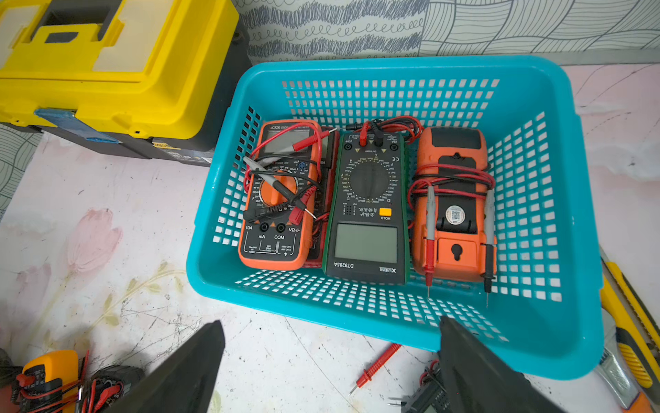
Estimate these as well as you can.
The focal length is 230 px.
Input: What move in the plane normal to the approach direction makes the tool tip face the basket at (392, 66) head-on? Roughly is fine. Spell it out.
Output: right: seven centimetres; up: ten centimetres
Input: How far should I advance the hand so its fingertips are level with the basket at (392, 66)? Roughly is fine. Spell it out.
Output: twenty-three centimetres
